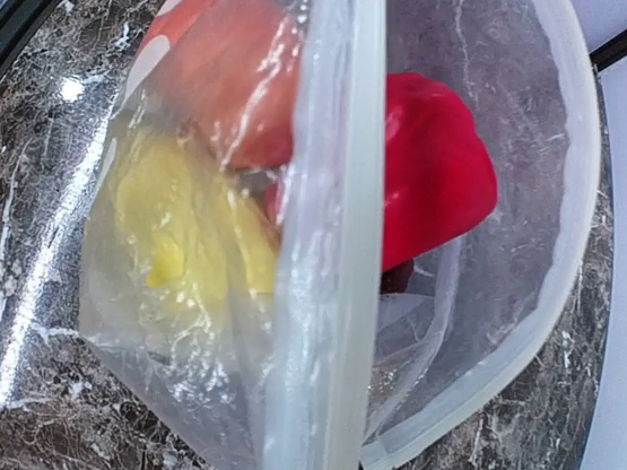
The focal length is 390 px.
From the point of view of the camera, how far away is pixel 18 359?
205 millimetres

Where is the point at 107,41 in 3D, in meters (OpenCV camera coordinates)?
(-0.173, -0.161, 0.264)

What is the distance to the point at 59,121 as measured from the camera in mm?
242

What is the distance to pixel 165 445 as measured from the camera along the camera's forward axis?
227 millimetres

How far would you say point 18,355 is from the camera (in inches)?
8.08

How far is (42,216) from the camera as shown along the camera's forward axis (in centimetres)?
22.8

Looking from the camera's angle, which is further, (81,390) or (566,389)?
(566,389)

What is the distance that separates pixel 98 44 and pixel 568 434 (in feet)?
2.028

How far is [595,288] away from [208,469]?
18.29 inches

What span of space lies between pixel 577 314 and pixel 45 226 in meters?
0.525

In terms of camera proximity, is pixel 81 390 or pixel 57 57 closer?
pixel 81 390

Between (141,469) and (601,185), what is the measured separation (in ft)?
2.012

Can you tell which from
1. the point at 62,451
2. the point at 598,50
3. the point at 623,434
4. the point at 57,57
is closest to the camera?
the point at 62,451

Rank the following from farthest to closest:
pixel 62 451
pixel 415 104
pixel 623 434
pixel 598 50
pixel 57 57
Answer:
pixel 598 50 > pixel 623 434 > pixel 57 57 > pixel 62 451 > pixel 415 104

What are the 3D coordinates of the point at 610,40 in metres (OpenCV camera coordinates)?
(0.550, -0.354, 0.503)

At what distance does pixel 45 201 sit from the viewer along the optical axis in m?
0.231

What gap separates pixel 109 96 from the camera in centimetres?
25.8

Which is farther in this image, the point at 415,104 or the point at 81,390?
the point at 81,390

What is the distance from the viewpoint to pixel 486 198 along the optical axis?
0.129 metres

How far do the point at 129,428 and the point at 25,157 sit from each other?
209 mm

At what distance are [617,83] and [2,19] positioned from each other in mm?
873

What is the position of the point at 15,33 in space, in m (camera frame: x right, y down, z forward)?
(-0.263, -0.174, 0.236)

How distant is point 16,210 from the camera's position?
8.73 inches
